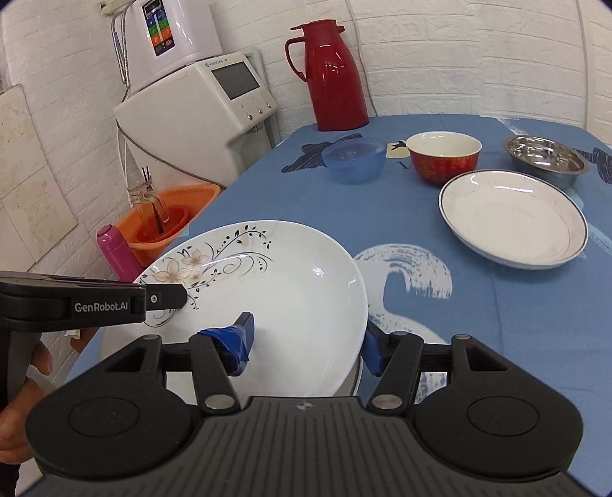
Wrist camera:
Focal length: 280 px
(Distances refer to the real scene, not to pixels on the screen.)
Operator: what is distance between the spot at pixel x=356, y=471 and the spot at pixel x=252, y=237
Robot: That's roughly 179 millimetres.
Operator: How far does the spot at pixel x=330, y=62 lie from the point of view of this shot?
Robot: Approximately 585 millimetres.
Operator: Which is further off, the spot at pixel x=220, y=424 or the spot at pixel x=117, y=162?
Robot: My answer is the spot at pixel x=117, y=162.
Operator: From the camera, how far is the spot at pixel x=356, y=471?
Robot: About 37 millimetres.
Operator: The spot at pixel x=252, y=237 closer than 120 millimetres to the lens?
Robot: no
